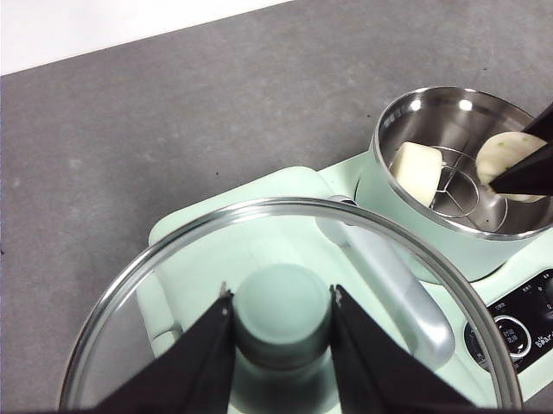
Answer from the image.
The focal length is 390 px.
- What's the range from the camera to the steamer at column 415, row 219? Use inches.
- It's 11.6 in away.
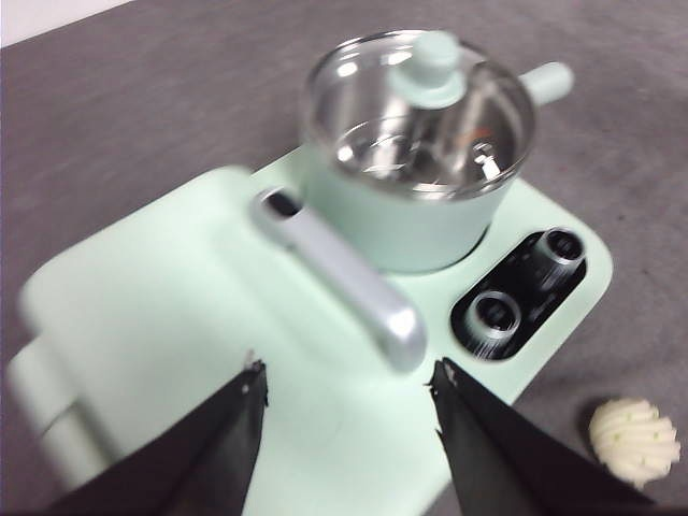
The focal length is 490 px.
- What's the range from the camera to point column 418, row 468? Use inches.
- It's 10.0 in away.
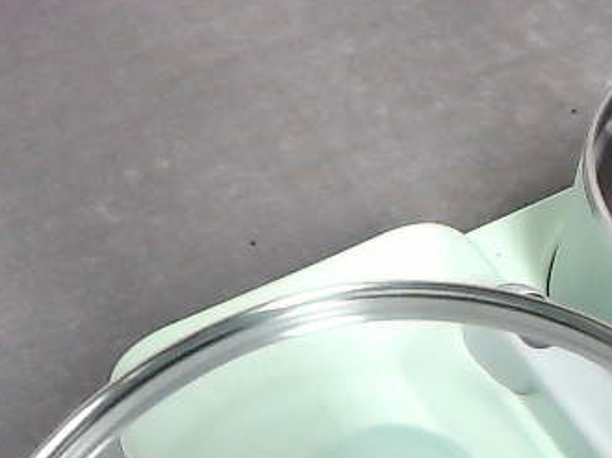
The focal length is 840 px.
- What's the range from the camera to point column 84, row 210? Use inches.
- It's 19.3 in away.
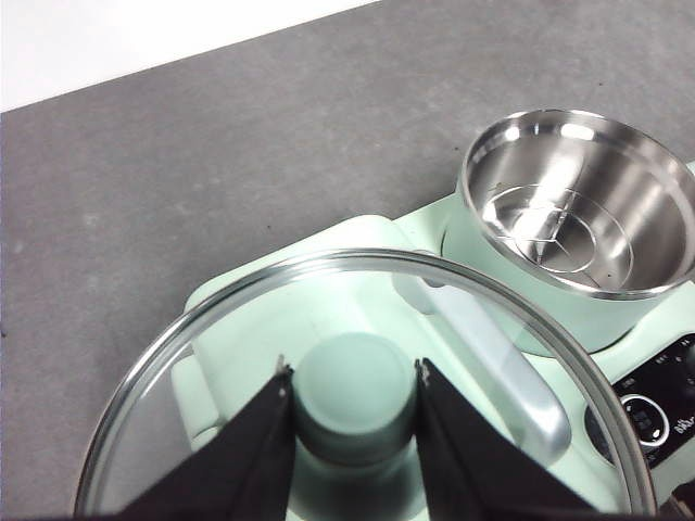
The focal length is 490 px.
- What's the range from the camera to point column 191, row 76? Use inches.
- It's 23.1 in away.
